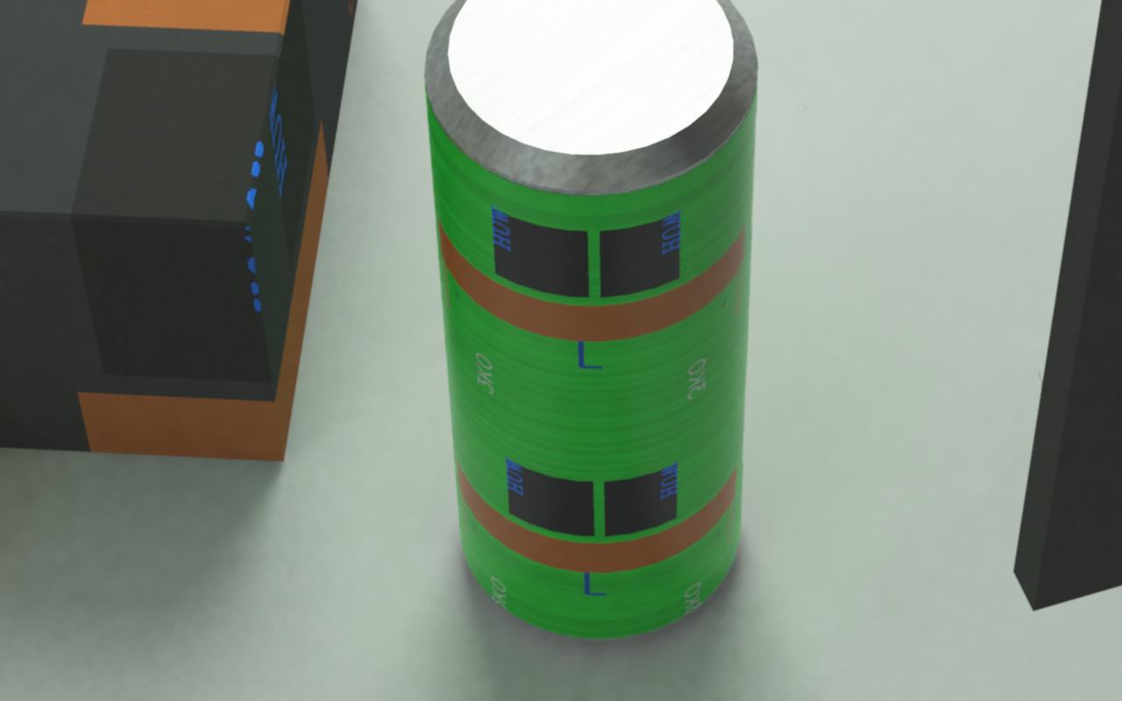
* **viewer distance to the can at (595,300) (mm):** 524
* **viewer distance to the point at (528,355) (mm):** 539
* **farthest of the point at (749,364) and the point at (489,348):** point at (749,364)
